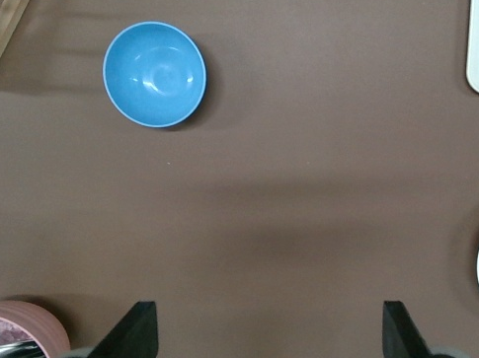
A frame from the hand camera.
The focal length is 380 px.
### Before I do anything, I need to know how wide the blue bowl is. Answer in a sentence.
I'd estimate 131 mm.

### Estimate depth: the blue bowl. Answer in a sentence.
The camera is 537 mm from the blue bowl.

